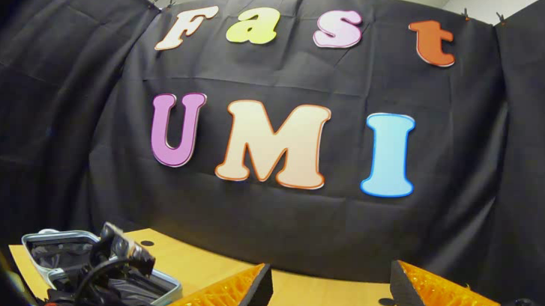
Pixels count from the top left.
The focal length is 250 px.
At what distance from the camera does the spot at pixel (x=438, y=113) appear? Around 0.704 m
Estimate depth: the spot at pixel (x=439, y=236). Around 0.636 m
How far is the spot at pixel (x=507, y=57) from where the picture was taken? Around 0.602 m
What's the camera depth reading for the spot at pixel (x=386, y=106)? Around 0.762 m
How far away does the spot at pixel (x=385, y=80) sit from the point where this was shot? Around 0.781 m
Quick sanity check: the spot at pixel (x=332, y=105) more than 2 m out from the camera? No
